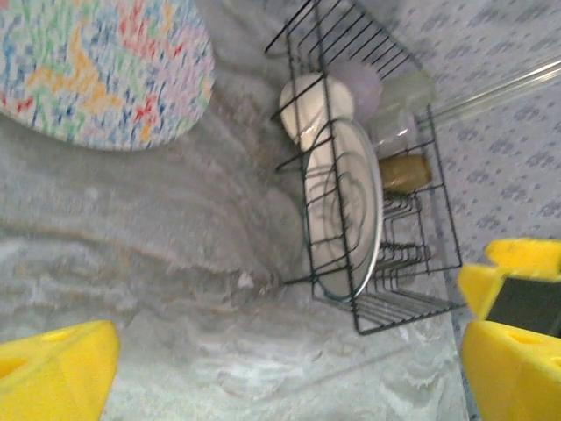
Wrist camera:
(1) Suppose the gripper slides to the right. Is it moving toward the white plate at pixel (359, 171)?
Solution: yes
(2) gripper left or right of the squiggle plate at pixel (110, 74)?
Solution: right
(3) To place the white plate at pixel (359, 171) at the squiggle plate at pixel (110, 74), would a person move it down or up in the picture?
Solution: up
